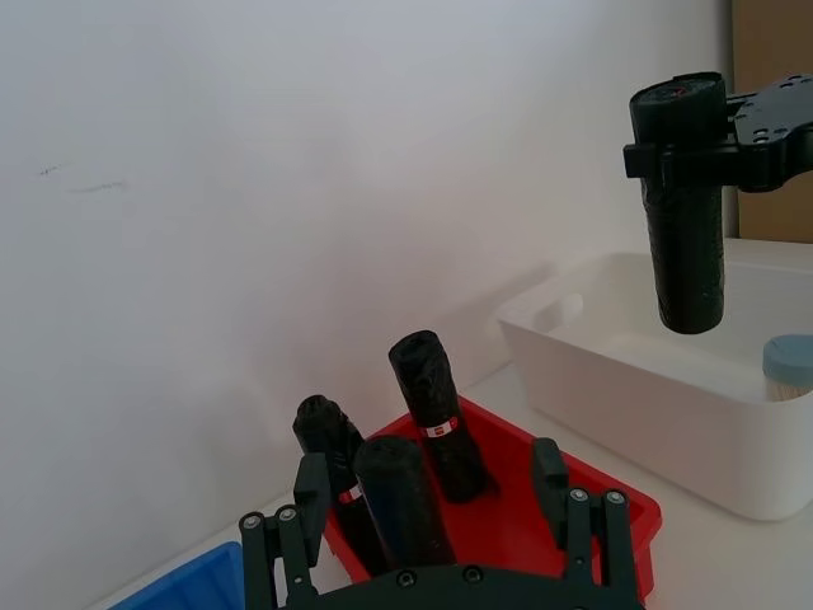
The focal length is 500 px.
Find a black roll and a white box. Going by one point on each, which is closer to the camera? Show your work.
Black roll: at (390, 470), depth ≈ 27.4 cm
White box: at (673, 400), depth ≈ 35.8 cm
Comparison: 27.4 < 35.8
Answer: black roll
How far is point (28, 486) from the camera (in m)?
0.425
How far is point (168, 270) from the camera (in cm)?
44.9
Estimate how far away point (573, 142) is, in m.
0.652
